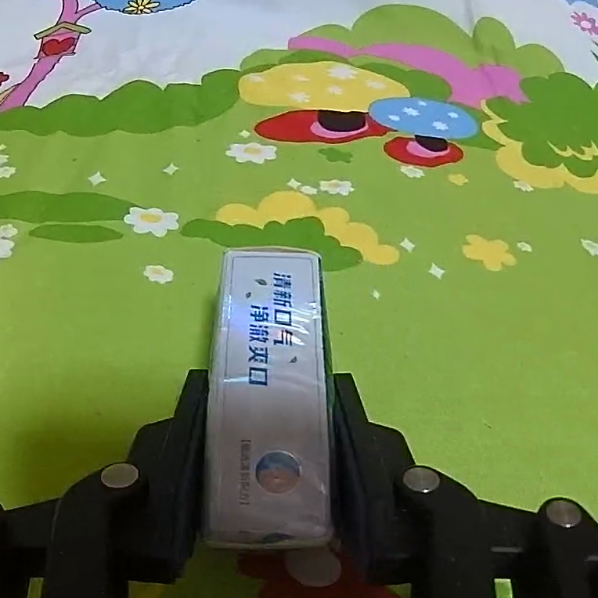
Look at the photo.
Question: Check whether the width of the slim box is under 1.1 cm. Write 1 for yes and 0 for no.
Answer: 0

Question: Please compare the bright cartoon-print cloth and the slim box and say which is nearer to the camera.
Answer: The slim box.

